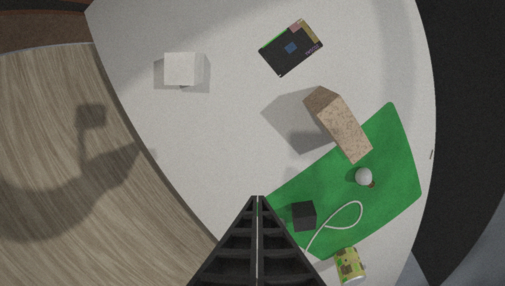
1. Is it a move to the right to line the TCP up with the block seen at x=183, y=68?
No.
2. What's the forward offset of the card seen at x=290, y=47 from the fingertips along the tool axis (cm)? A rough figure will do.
19 centimetres along the approach axis.
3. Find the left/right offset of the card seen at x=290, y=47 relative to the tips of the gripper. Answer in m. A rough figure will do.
Roughly 0.05 metres to the right.
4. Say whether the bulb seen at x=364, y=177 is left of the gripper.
No.
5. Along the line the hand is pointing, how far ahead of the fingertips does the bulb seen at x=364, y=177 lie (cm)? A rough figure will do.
16 centimetres more.
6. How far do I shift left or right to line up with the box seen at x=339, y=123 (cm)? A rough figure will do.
For the box seen at x=339, y=123: 10 centimetres to the right.
